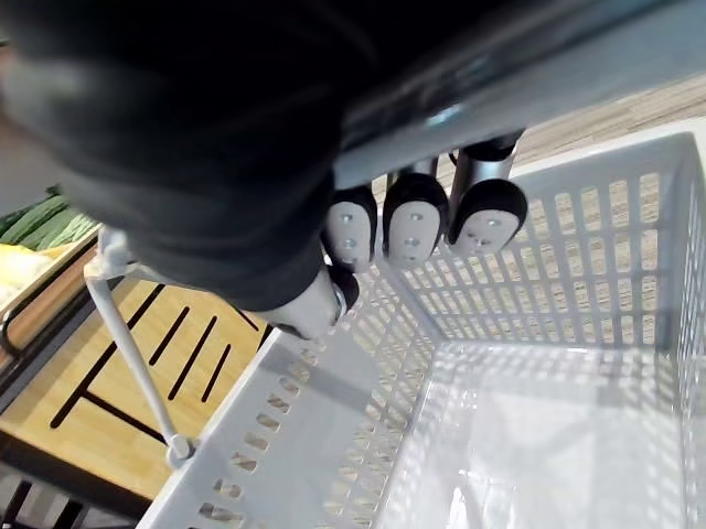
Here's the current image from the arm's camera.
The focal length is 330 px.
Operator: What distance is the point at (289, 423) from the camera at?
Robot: 24.3 centimetres
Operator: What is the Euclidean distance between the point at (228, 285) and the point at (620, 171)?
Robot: 22.4 centimetres
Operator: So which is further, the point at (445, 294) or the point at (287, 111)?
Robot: the point at (445, 294)
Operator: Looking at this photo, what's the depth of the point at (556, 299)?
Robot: 27.8 centimetres
